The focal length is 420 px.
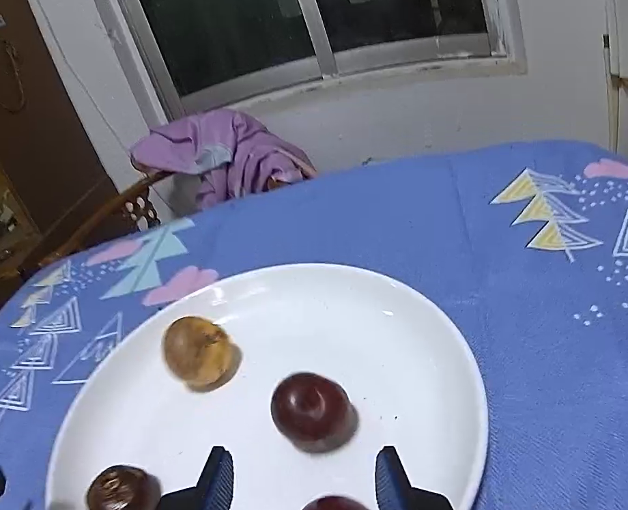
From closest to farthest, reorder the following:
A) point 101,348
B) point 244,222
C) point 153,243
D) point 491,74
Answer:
point 101,348 < point 244,222 < point 153,243 < point 491,74

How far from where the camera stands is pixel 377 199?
1.375 ft

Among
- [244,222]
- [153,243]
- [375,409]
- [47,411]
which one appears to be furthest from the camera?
[153,243]

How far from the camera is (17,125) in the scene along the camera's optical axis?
0.95 metres

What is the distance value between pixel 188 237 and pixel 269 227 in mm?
105

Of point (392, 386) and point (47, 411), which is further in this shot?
point (47, 411)

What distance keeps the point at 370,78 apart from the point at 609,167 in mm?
923

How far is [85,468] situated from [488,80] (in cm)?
129.0

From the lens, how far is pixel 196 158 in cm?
102.2

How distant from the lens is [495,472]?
6.81 inches

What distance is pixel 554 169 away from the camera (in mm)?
390

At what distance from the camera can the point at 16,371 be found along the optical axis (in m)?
0.37

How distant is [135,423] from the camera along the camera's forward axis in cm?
25.2

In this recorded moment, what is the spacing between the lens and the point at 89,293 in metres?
0.45

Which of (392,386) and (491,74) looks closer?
(392,386)

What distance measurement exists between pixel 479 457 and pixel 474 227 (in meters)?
0.23

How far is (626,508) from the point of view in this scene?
13.1cm

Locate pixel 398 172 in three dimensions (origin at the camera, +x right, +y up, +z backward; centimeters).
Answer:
(9.3, 9.4, -45.6)

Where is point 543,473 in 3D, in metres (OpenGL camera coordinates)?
(0.115, -0.100, -0.164)

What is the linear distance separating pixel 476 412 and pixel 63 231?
4.024 feet

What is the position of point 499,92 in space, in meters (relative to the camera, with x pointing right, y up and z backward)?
(0.542, 0.514, -1.114)

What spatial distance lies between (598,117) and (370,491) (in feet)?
4.55

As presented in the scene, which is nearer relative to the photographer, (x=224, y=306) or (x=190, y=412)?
(x=190, y=412)
